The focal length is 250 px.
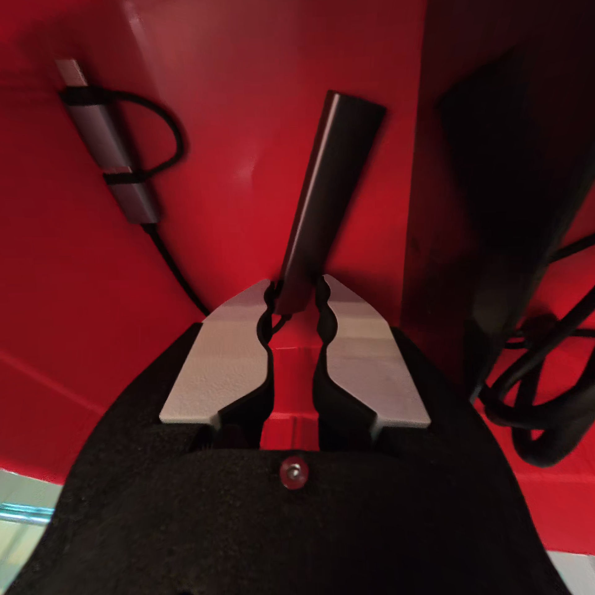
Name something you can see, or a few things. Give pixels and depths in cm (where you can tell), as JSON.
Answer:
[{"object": "red bin", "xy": [96, 322], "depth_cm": 10.6}, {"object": "braided black cord", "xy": [179, 135]}, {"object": "thin black cable", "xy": [284, 319]}]

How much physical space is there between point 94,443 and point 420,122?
133 millimetres

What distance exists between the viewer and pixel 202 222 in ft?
0.417

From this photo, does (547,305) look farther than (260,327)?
Yes

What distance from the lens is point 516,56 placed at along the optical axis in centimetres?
4.0

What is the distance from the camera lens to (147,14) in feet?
0.260

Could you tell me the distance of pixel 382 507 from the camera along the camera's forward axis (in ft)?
0.147

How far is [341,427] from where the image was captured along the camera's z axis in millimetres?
73

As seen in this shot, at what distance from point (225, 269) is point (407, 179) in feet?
0.338

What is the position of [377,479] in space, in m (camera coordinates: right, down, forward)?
(0.016, 0.035, 0.049)

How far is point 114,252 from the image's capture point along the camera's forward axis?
11.5cm

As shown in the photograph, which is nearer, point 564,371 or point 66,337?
point 66,337

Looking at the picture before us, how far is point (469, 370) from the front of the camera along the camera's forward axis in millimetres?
65

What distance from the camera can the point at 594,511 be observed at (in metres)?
0.107

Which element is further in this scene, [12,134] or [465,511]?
[12,134]

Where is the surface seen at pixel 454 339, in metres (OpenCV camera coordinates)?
(0.046, 0.012, 0.073)

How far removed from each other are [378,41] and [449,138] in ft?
0.144

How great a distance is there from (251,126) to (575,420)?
12.7 cm
